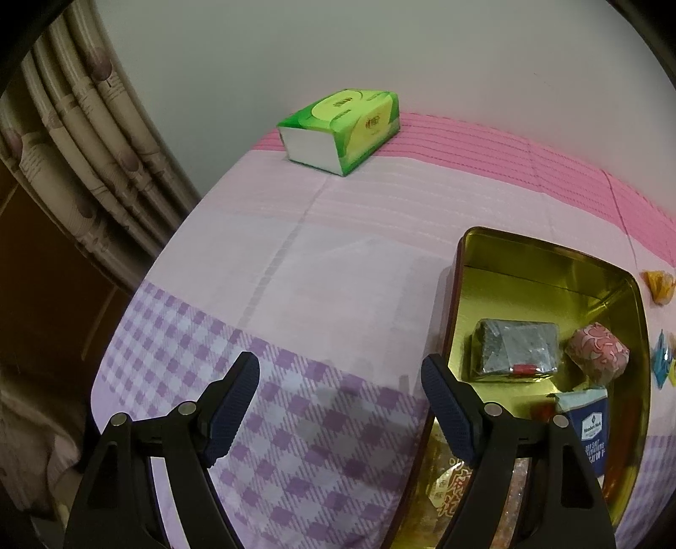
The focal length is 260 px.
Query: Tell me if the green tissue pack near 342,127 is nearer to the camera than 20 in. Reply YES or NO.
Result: YES.
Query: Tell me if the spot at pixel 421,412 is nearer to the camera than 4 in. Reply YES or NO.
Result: NO.
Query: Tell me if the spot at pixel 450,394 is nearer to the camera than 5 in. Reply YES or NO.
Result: YES.
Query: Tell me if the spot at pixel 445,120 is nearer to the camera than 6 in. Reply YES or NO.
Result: NO.
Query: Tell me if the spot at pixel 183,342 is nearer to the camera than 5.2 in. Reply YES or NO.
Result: NO.
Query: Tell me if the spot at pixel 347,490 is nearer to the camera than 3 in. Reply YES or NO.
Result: NO.
